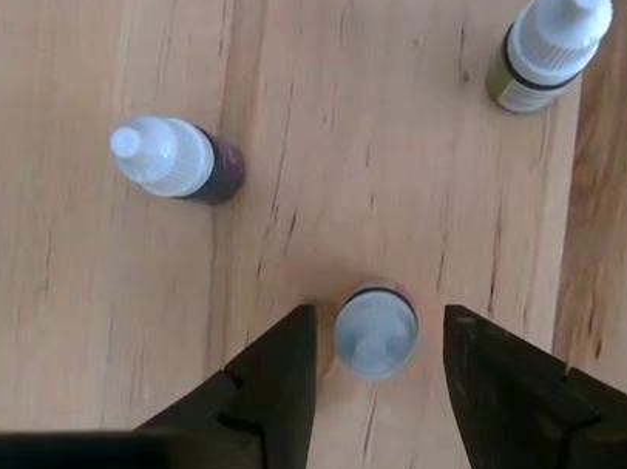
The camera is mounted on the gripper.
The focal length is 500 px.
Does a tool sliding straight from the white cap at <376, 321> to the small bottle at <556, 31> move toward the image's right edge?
Yes

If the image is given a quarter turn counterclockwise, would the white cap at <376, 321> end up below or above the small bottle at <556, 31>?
Below

